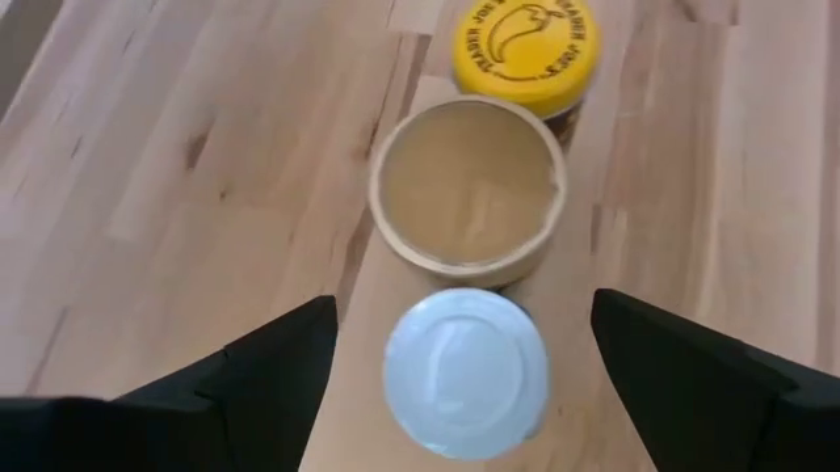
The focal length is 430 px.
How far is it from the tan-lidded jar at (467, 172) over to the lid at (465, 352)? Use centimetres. 5.3 centimeters.
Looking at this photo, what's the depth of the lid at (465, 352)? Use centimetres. 11.5 centimeters.
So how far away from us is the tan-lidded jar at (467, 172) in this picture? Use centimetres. 13.0 centimeters.
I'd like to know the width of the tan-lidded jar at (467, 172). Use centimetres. 5.7 centimeters.
